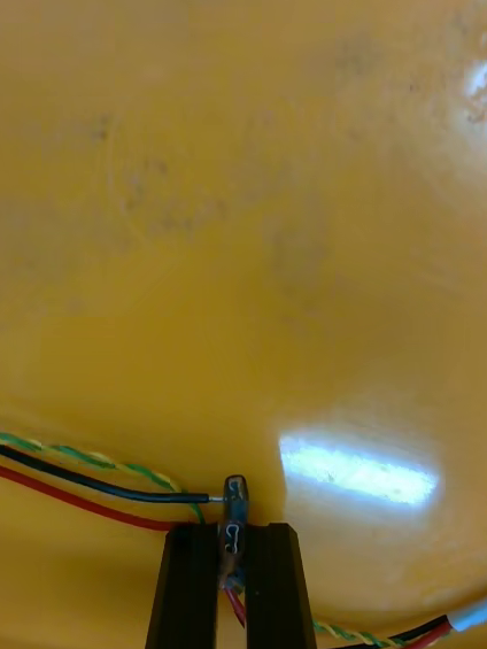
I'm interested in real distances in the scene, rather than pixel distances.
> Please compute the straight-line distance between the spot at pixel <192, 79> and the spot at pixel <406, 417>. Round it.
~8 centimeters
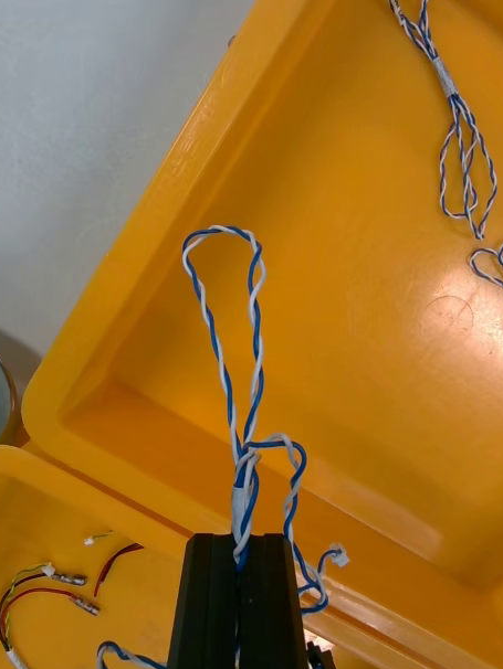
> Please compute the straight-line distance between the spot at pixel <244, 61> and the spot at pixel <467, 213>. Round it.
~14 centimeters
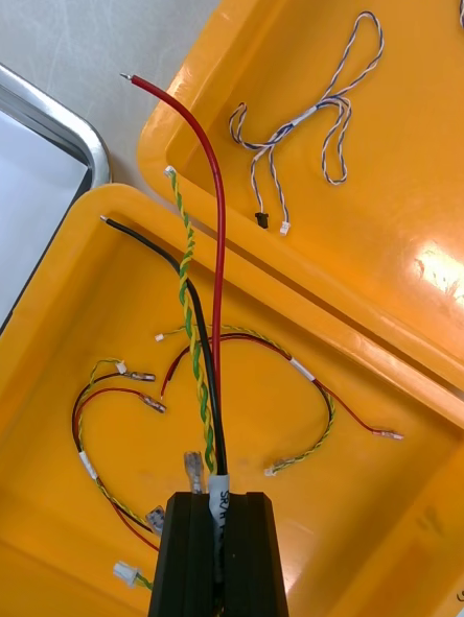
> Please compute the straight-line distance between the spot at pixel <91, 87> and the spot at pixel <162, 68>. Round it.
~5 centimeters
